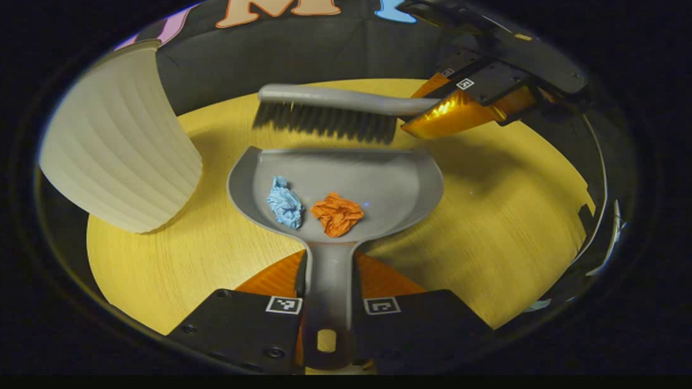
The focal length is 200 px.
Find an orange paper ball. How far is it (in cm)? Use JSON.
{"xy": [337, 213], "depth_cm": 18.1}
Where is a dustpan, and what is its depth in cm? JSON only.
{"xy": [371, 176], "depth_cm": 22.0}
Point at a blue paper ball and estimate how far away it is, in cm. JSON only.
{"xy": [285, 202], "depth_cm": 19.1}
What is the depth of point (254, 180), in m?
0.215
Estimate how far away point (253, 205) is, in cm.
18.9
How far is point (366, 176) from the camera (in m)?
0.221
